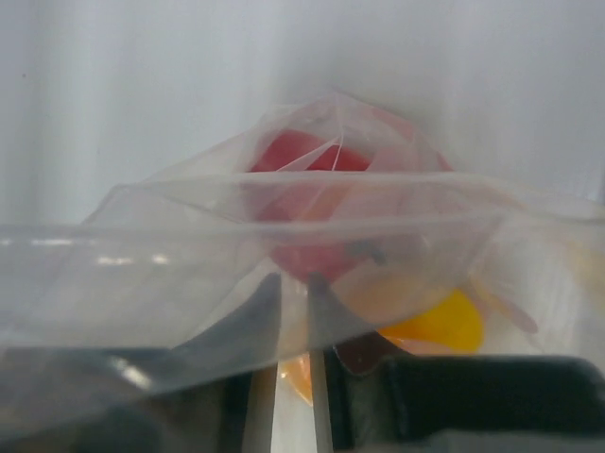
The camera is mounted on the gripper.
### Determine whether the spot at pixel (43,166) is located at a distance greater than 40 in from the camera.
no

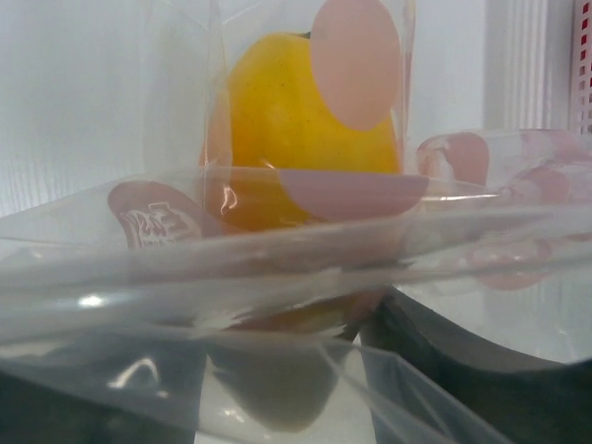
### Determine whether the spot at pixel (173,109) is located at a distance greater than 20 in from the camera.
no

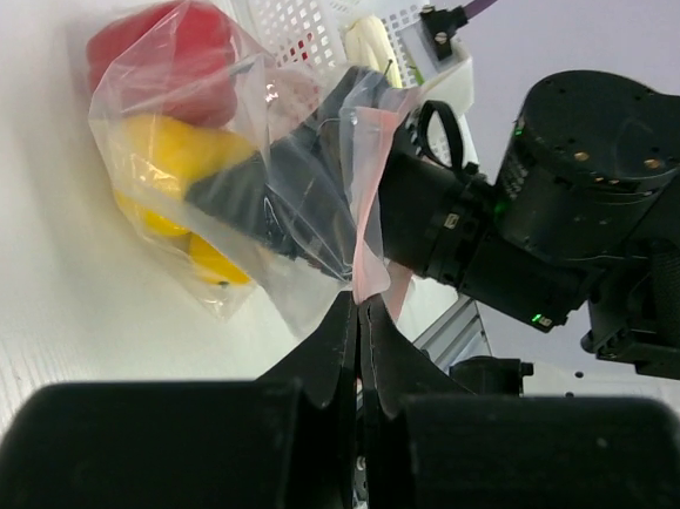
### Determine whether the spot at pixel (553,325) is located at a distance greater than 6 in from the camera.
yes

